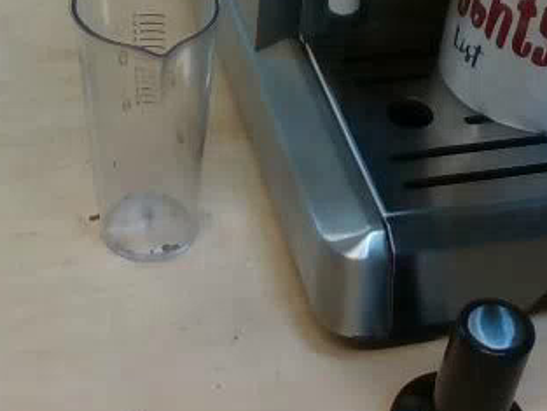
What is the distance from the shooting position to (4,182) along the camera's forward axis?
46.2 centimetres

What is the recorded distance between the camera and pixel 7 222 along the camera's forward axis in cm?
44.5

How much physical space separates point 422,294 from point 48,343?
5.62 inches

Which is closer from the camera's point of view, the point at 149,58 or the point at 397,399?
the point at 149,58

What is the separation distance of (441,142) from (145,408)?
15.2 cm

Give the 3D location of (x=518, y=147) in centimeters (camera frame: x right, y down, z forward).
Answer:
(9.4, -2.2, 41.6)

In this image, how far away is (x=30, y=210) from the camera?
17.76 inches

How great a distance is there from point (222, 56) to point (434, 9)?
10.4cm

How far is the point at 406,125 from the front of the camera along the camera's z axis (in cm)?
42.6

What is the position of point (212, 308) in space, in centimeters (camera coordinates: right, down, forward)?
(-2.4, 4.1, 42.0)

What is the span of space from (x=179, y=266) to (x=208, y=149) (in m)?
0.073

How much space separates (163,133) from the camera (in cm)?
38.3

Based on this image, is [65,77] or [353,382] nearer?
[353,382]

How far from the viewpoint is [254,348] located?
0.408 metres

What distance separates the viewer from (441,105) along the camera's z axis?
1.418ft

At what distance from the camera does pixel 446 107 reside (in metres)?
0.431

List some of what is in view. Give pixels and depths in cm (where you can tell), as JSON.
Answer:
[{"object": "mug", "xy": [546, 4], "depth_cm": 38.3}, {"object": "clear measuring glass", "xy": [147, 109]}, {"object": "tamper", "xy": [462, 406], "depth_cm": 35.0}]

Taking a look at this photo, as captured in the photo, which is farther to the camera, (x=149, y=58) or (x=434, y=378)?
(x=434, y=378)
